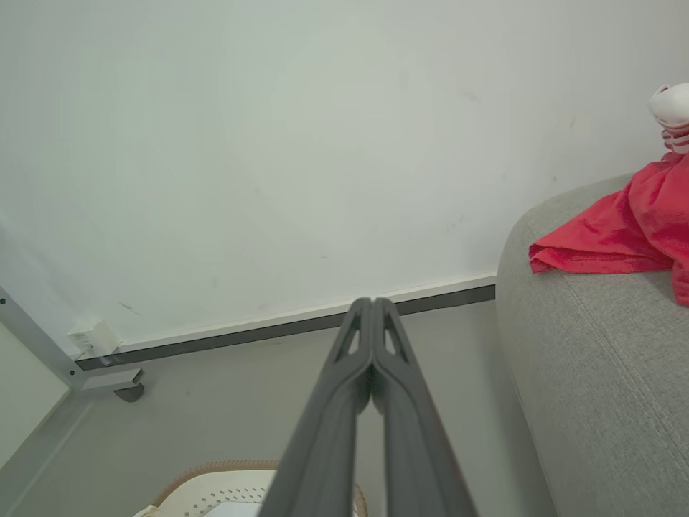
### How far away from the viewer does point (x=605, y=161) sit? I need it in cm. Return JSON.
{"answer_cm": 60.1}

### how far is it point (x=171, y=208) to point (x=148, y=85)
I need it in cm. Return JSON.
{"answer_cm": 23.0}

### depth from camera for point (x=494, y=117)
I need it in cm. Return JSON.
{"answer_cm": 59.5}

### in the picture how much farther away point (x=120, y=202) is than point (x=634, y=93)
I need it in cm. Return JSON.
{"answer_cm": 24.2}

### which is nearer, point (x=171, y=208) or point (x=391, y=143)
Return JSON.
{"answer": "point (x=391, y=143)"}

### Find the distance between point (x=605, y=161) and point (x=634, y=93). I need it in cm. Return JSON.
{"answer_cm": 11.4}

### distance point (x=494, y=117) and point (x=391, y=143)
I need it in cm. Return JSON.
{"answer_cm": 18.1}

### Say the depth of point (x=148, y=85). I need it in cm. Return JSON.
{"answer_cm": 65.2}

